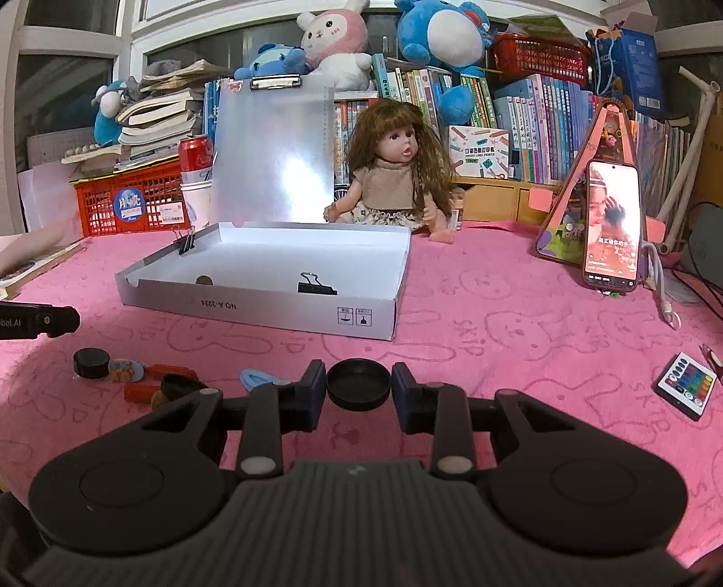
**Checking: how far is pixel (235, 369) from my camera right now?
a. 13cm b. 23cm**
b

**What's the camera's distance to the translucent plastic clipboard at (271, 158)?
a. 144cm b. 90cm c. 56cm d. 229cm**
c

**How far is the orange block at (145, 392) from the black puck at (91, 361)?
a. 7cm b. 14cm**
a

